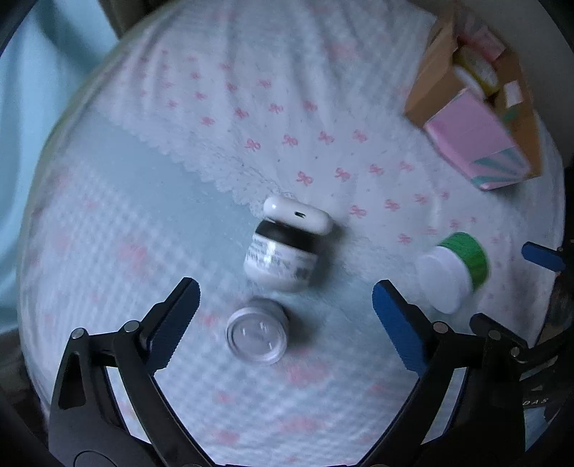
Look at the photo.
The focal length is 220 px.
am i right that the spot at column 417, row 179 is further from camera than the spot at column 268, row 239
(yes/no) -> yes
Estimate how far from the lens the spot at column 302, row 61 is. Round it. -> ~22 centimeters
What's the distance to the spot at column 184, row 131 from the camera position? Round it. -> ~21 centimeters
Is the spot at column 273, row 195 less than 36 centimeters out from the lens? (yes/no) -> yes
